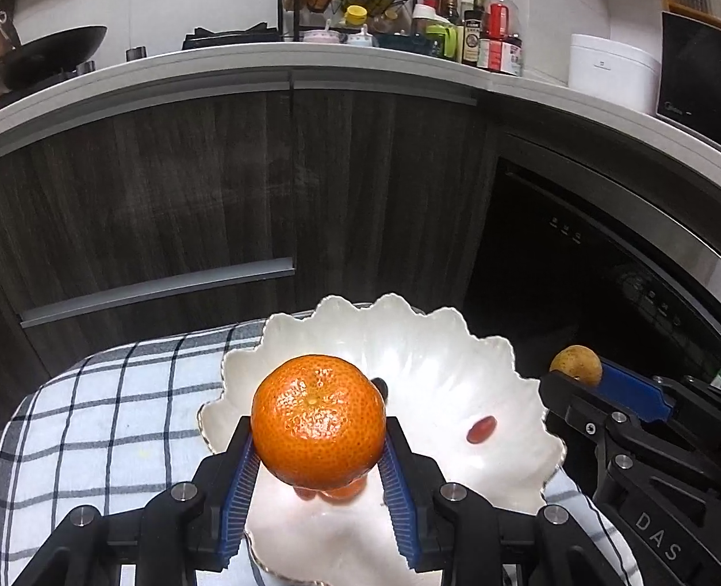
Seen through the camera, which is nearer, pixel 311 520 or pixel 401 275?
pixel 311 520

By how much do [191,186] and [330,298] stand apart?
13.11 inches

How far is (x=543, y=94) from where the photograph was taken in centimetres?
45.8

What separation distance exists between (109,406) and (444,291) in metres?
0.749

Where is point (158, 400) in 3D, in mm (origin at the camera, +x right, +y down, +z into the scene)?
(-202, 105, 302)

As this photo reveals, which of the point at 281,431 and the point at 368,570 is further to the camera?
the point at 368,570

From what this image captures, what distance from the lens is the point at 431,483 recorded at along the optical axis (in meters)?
0.081

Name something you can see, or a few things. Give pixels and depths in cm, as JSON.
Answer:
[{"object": "red fruit", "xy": [482, 429], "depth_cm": 28.7}, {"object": "round orange mandarin", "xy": [318, 422], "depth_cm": 9.3}, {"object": "checked cloth", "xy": [91, 434], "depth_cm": 25.2}]

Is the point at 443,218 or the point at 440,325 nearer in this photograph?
the point at 440,325

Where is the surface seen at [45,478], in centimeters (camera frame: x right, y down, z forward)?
(-29.3, 16.6, 19.7)

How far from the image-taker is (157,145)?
0.444 meters

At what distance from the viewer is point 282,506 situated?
0.227 m

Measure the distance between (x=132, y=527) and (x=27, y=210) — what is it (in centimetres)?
62.7

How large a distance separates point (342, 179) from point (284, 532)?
543mm

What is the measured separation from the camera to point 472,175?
0.695m

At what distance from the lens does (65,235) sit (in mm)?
439

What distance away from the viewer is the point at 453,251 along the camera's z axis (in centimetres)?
79.3

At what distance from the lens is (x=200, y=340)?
15.06 inches
